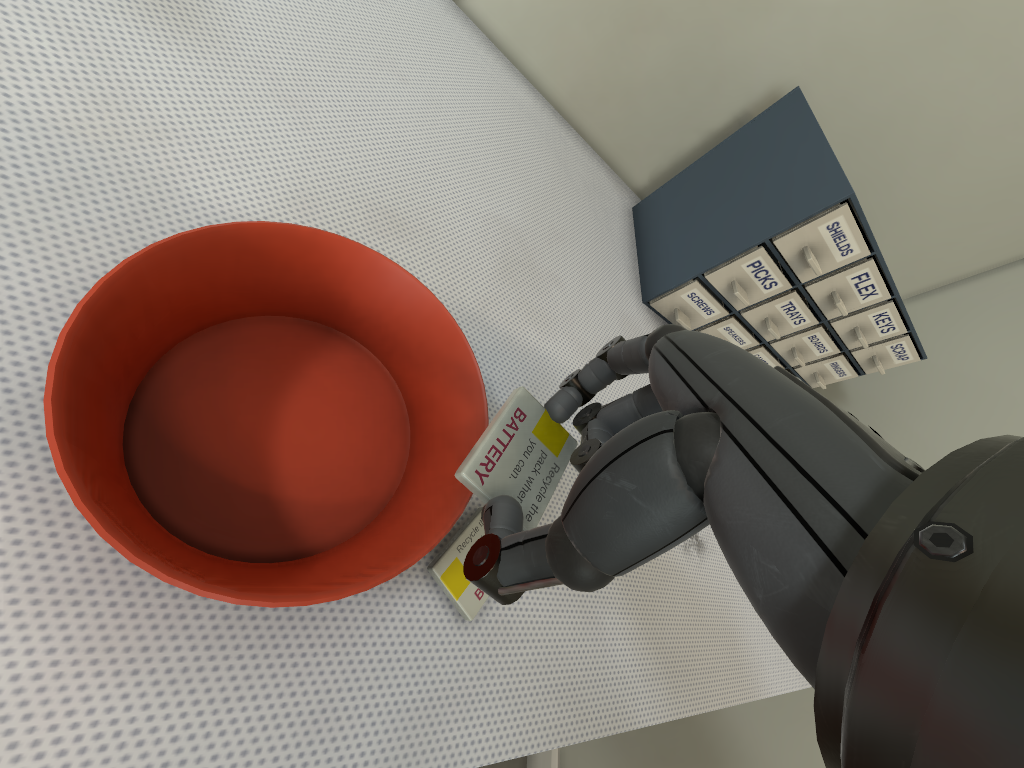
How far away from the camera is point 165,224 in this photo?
0.554 feet

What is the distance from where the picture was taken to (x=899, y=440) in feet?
2.195

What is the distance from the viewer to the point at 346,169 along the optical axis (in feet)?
0.795

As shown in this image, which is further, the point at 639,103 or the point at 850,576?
the point at 639,103

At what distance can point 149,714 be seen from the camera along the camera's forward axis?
123mm

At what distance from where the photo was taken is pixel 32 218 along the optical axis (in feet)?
0.465

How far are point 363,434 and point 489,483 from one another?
9.1 centimetres

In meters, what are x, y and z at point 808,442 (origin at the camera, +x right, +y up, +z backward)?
(0.046, -0.009, -0.060)

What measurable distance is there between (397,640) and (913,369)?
93.6cm

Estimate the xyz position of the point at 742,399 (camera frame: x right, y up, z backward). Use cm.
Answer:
(4.4, -0.3, -7.3)

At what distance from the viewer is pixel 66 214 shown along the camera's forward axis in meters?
0.148

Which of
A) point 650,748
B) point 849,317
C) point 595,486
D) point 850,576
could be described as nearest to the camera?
point 850,576

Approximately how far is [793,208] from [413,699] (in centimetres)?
47.7

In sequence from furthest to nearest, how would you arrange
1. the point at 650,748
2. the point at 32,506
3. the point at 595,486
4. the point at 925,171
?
the point at 650,748 → the point at 925,171 → the point at 32,506 → the point at 595,486

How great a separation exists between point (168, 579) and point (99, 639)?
0.211 feet

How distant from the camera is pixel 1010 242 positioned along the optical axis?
60.8cm

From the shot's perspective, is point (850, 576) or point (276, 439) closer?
point (850, 576)

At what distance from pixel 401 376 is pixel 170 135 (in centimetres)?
15.4

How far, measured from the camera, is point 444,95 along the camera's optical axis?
337mm

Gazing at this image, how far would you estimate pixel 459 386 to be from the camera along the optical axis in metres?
0.187

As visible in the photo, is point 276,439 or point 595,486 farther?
point 276,439

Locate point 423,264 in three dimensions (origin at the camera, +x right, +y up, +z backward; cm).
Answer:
(-6.0, 8.1, -25.9)

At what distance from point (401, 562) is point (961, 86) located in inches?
29.22
